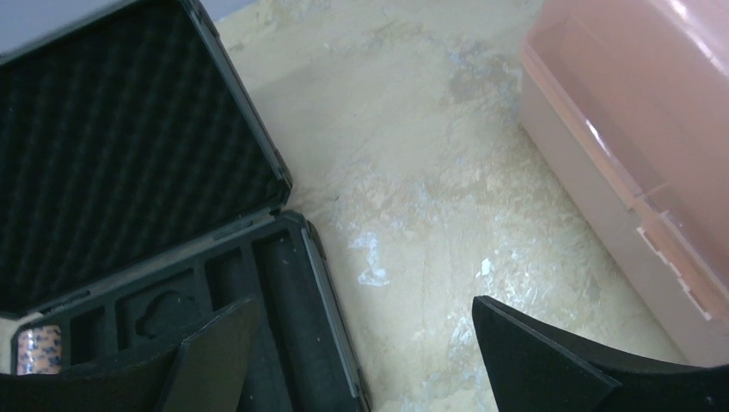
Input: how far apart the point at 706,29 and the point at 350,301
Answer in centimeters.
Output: Around 32.9 centimeters.
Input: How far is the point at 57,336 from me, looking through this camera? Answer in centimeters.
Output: Around 37.2 centimeters.
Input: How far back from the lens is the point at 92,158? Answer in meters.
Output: Around 0.350 meters.
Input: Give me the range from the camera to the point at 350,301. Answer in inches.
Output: Around 15.1 inches.
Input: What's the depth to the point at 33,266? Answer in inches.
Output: Around 15.2 inches.
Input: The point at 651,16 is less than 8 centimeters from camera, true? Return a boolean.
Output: False
